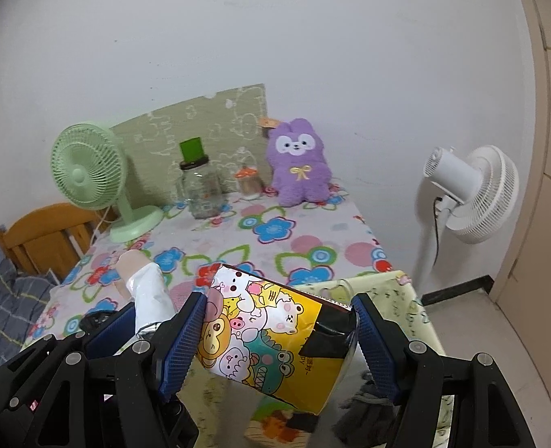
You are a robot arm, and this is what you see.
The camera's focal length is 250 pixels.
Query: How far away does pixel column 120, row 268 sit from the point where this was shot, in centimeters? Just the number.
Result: 16
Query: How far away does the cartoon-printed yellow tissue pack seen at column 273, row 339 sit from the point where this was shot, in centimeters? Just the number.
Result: 9
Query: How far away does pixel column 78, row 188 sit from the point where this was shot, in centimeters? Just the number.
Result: 43
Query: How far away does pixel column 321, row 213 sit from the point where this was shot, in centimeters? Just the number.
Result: 51
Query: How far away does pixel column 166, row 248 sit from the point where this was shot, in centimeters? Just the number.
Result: 49
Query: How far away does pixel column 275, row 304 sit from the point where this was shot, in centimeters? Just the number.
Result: 10
